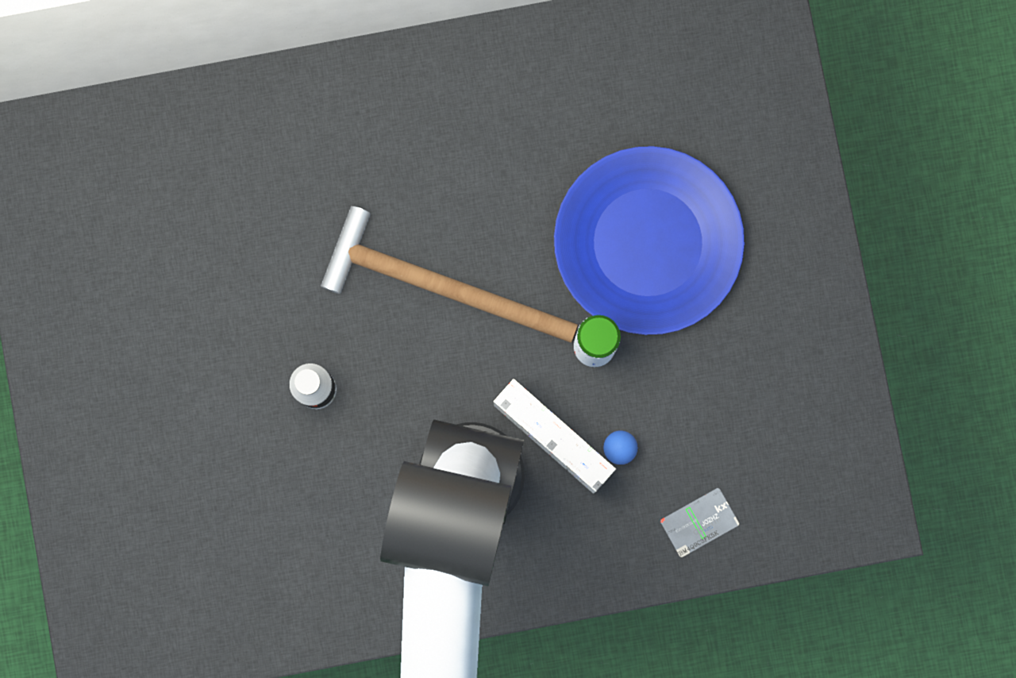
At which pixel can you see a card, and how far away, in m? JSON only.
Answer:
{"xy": [699, 522], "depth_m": 2.615}

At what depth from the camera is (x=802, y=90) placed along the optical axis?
267.0 centimetres

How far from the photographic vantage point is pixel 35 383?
8.643 feet

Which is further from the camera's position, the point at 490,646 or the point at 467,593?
the point at 490,646

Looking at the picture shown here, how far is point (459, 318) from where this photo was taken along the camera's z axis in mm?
2642

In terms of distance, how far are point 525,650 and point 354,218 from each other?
0.94m

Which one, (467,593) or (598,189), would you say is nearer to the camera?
(467,593)

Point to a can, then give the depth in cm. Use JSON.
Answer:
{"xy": [597, 340], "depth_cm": 250.4}

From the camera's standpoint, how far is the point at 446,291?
2.62 meters

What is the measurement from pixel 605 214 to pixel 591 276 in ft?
0.27

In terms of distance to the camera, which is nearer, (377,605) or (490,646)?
(377,605)

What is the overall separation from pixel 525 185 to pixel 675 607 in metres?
0.91

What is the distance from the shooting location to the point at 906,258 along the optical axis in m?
3.33

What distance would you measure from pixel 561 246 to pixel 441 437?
13.69 inches

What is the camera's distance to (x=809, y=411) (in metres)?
2.63

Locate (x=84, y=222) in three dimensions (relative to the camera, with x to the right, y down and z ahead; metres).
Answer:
(-0.545, -0.150, 2.655)

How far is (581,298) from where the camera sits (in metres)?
2.62

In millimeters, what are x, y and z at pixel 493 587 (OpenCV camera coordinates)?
(-19, 313, 2608)

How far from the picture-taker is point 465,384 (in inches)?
103.68
